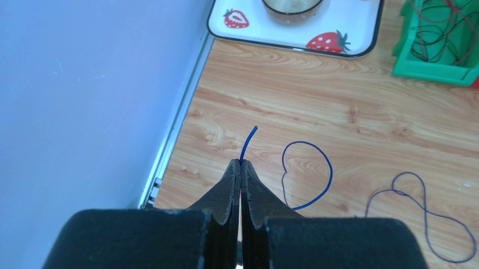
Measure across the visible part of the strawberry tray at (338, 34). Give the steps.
Real size ≈ 34.9 cm
Edge pixels: (208, 28), (378, 28)
Size in pixels = 378 − 208 = 170 px
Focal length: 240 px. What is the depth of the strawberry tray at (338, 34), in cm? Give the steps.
Distance = focal length × real size ÷ size in pixels = 240 × 34.9 ÷ 170 = 49.3 cm
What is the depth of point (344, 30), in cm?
48.9
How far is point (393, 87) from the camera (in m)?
0.45
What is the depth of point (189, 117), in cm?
51.8
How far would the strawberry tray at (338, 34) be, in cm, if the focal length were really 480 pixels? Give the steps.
Distance = focal length × real size ÷ size in pixels = 480 × 34.9 ÷ 170 = 98.5 cm
